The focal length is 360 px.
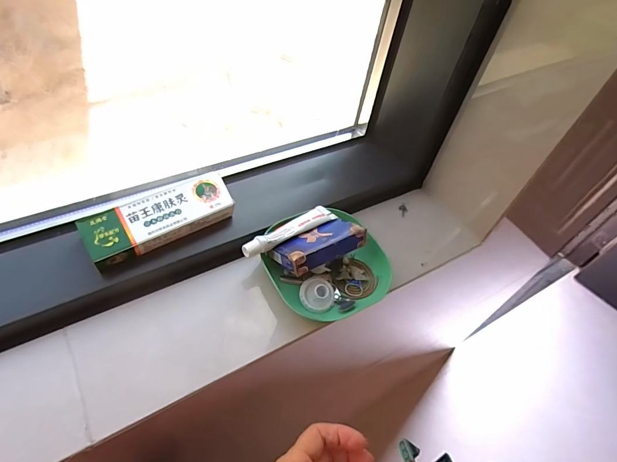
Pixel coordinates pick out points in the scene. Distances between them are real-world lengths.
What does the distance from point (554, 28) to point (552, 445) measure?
151.1cm

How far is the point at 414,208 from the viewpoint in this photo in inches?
18.81

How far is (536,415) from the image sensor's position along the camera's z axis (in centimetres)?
126.1

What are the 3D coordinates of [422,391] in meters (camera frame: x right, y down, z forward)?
(0.384, 0.550, 1.252)

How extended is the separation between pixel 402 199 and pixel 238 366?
299 mm

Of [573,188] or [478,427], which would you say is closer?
[478,427]

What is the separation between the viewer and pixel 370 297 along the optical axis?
1.241 feet

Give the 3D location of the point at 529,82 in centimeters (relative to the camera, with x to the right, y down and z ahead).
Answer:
(37.7, -25.5, 63.9)

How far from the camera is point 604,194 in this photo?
59.43 inches

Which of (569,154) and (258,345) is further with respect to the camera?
(569,154)

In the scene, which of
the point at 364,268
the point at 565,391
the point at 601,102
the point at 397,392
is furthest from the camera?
the point at 601,102

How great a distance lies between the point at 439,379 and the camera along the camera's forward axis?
4.287 feet

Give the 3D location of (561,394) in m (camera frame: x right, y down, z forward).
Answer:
(0.879, 0.575, 1.310)

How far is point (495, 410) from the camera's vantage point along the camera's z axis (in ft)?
4.175

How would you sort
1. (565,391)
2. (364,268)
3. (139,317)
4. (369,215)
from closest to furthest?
(139,317) → (364,268) → (369,215) → (565,391)

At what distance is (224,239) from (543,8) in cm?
178.3

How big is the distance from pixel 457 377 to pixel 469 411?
110 millimetres

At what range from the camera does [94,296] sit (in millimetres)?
323

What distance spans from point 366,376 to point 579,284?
1.125 metres

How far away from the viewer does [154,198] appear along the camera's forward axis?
348 mm

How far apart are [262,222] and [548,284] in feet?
5.694

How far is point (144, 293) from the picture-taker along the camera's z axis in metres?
0.354

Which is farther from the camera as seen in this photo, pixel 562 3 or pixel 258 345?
pixel 562 3
